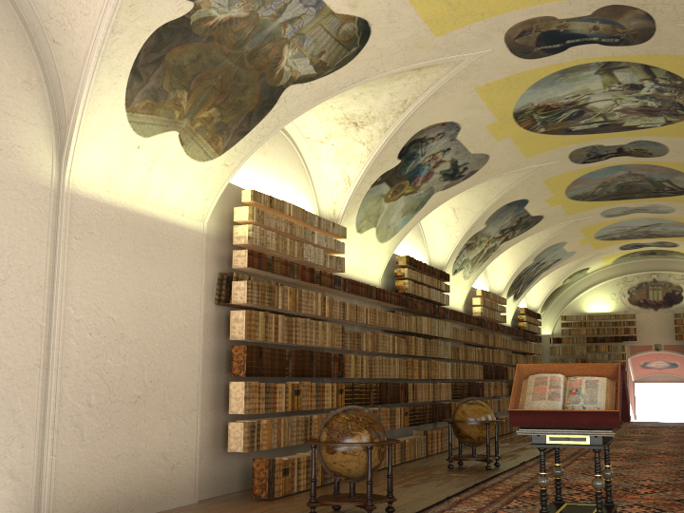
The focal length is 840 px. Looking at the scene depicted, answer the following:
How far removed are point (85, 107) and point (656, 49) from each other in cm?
961

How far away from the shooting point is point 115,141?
10.8 metres

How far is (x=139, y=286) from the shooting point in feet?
37.8

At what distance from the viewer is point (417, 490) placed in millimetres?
13755

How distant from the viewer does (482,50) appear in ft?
46.6

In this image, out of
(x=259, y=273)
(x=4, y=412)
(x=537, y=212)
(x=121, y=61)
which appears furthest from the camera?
(x=537, y=212)

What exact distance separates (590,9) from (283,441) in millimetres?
8506

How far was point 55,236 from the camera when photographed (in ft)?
33.5

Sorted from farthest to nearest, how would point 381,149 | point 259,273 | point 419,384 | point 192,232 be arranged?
1. point 419,384
2. point 381,149
3. point 259,273
4. point 192,232

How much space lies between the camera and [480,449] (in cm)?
2192

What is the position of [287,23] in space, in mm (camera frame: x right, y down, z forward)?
(-746, -3192, 11520)

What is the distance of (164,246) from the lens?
12107 mm

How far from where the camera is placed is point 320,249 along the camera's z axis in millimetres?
15775

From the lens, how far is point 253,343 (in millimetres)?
14540

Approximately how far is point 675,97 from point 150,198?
35.2 feet

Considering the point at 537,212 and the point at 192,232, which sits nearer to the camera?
the point at 192,232

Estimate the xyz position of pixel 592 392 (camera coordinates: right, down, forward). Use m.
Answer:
(2.90, 1.58, 9.67)

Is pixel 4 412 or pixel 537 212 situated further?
pixel 537 212

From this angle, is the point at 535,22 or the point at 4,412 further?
the point at 535,22

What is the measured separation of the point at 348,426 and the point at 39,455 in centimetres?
372

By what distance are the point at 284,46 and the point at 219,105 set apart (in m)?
1.25

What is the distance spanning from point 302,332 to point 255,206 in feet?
8.24

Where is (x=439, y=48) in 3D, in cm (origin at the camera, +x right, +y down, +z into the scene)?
(161, -342, 1378)
